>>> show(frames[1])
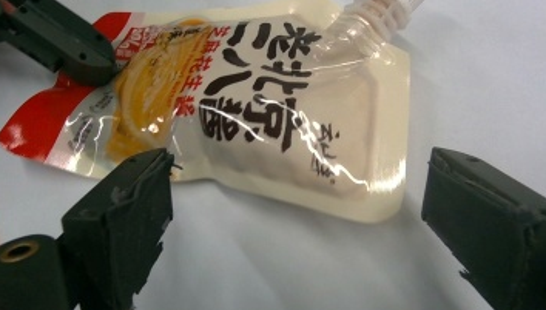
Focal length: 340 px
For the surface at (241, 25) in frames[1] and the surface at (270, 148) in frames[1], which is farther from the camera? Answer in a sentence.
The surface at (241, 25) in frames[1] lies farther out.
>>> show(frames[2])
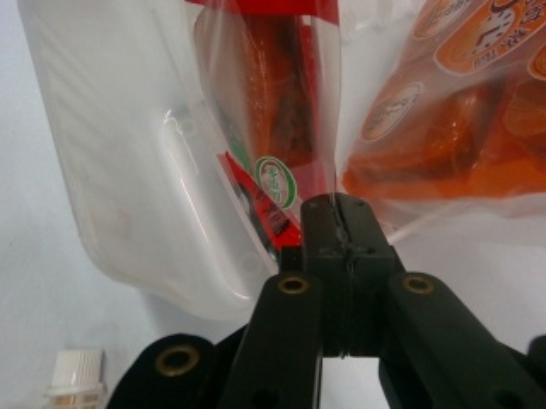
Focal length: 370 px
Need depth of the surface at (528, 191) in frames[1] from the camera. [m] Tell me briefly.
About 0.067 meters.
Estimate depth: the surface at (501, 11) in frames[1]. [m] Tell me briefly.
Around 0.144 meters.
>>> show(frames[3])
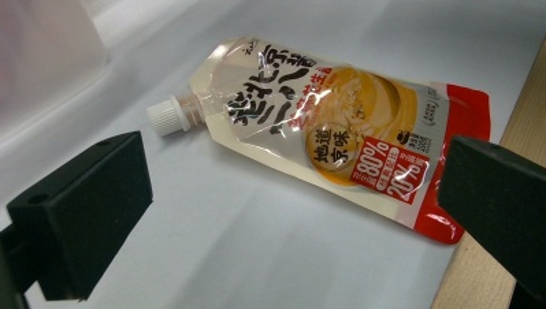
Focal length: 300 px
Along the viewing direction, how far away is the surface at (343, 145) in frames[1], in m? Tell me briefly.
Approximately 0.106 meters.
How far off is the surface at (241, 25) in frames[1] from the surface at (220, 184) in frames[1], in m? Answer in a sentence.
It comes to 0.064 meters.
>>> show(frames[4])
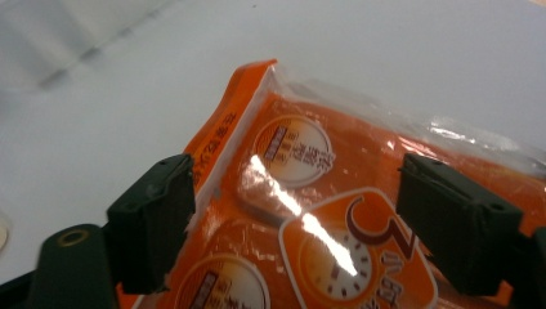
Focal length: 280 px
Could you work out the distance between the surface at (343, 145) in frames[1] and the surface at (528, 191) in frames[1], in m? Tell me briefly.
Approximately 0.050 meters.
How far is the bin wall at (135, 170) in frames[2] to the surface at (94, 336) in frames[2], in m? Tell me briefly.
Just about 0.086 meters.
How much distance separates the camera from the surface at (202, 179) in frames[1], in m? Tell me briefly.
Approximately 0.132 meters.
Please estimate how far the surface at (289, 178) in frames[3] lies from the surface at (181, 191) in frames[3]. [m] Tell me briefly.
Looks like 0.055 meters.
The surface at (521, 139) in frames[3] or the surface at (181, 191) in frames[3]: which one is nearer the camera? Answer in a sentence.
The surface at (181, 191) in frames[3] is in front.
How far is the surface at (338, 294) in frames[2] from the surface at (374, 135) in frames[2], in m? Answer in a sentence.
I'd say 0.106 meters.
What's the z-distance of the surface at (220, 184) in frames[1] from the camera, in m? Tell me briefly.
About 0.130 meters.
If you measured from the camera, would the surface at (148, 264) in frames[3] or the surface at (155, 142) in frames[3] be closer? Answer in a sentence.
The surface at (148, 264) in frames[3] is in front.
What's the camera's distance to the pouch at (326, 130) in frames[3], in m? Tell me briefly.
0.145 meters from the camera.
